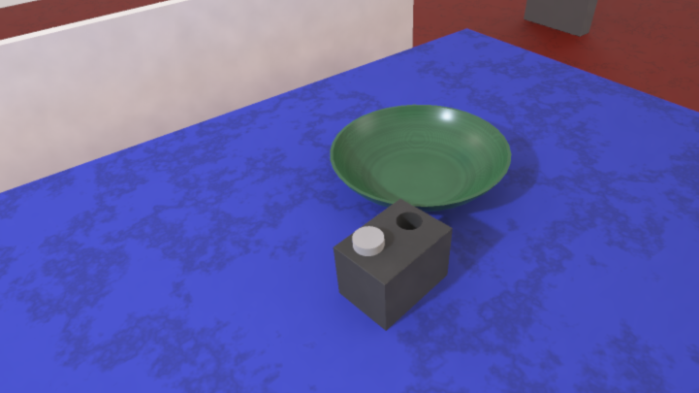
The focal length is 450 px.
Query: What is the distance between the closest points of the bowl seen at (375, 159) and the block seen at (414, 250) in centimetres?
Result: 0.9
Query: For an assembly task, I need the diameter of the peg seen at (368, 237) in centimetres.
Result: 2.2
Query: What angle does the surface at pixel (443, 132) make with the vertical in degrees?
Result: 49
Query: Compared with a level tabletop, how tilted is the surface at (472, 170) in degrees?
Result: 30
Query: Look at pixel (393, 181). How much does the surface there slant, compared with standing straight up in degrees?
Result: 90
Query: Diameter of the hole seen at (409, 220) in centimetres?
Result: 2.0
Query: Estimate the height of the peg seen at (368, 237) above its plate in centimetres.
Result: 0.7
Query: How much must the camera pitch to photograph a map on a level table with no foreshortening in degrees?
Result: 50
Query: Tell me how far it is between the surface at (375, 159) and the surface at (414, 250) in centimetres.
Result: 18.5
